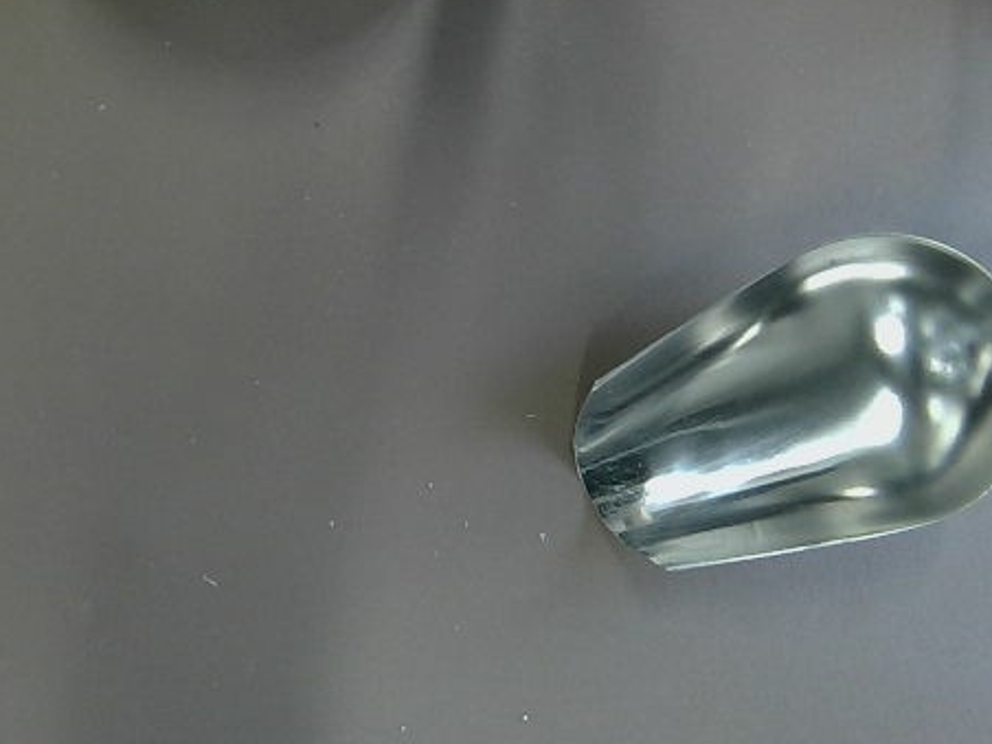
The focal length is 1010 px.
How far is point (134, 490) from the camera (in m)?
0.357
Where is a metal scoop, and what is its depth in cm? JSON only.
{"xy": [808, 402], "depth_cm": 34.1}
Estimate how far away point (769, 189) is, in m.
0.374
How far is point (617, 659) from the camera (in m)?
0.357
